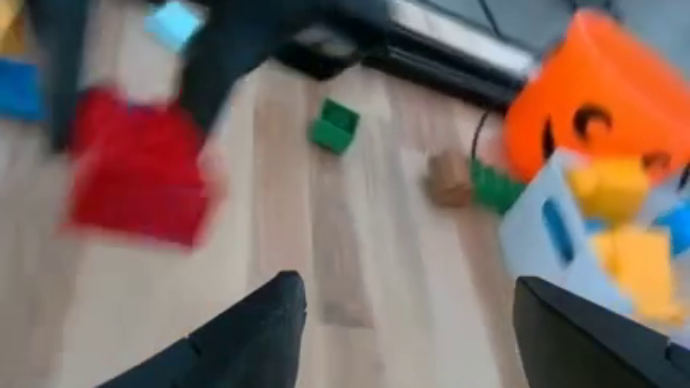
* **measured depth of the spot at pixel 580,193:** 0.414 m
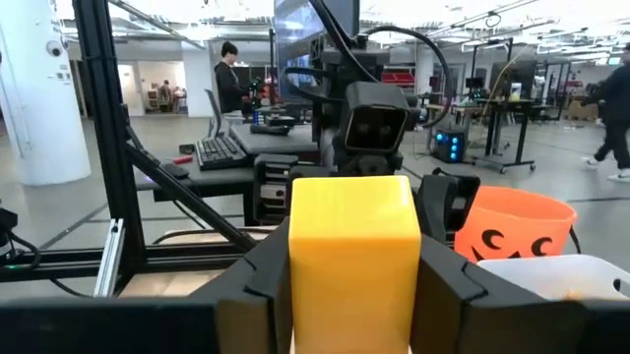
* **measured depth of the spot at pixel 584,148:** 5.148 m
